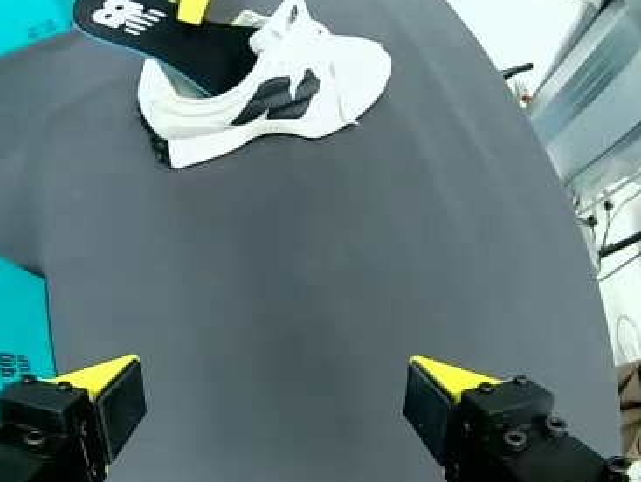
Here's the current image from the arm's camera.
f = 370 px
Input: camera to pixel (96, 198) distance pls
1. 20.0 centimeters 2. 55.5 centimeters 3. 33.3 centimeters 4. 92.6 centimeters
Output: 3. 33.3 centimeters
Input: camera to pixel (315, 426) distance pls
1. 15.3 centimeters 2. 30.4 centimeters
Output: 2. 30.4 centimeters
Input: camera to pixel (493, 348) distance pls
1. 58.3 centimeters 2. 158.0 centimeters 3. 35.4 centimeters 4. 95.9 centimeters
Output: 3. 35.4 centimeters
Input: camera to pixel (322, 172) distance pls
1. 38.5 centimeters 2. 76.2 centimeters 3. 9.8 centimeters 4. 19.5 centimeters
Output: 1. 38.5 centimeters
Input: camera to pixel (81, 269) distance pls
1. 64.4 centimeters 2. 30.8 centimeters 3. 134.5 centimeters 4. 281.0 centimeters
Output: 2. 30.8 centimeters
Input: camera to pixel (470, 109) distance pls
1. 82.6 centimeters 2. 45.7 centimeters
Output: 2. 45.7 centimeters
